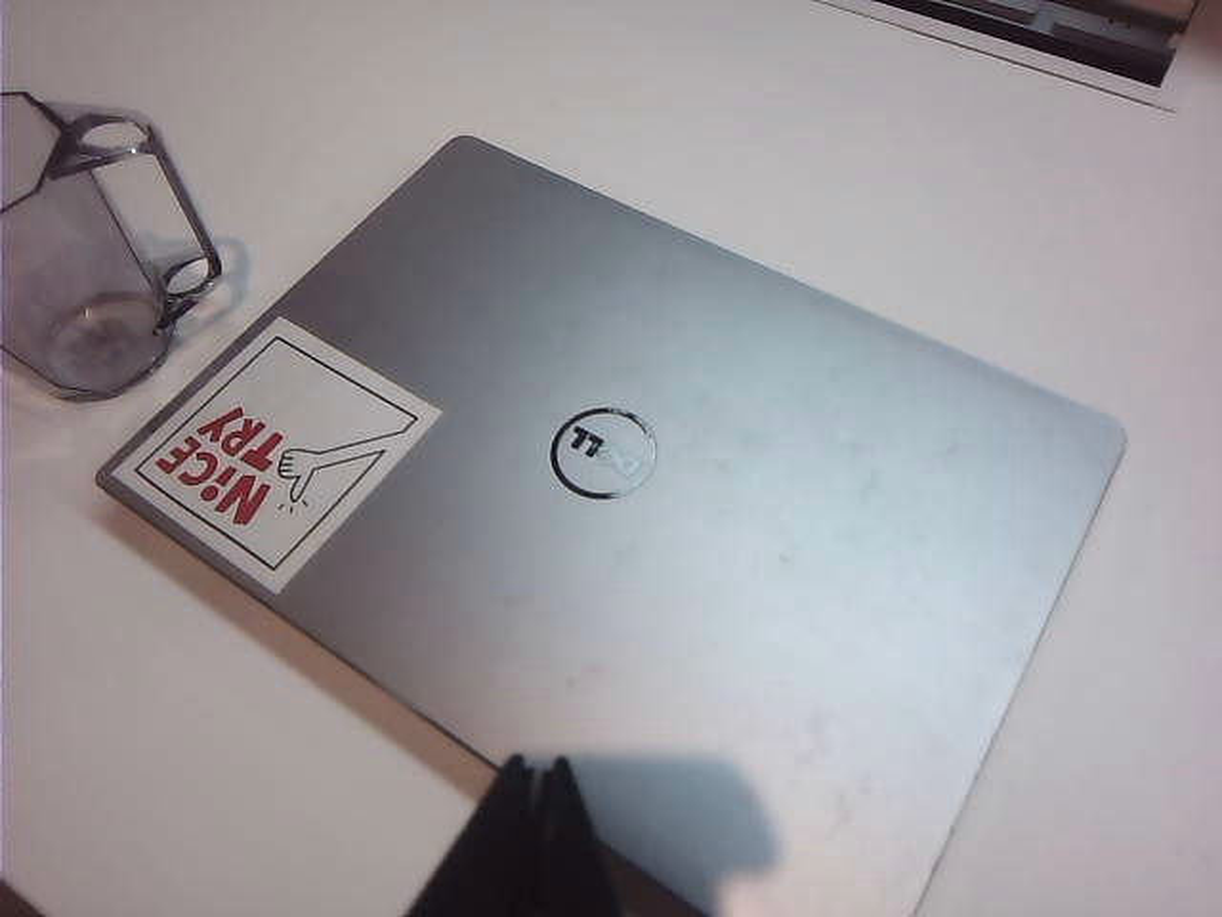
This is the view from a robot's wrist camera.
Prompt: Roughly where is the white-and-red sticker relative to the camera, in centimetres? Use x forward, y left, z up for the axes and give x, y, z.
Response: (34.1, 12.8, 1.0)

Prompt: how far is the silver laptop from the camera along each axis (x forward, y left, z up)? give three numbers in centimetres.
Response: (31.7, -0.6, -1.9)

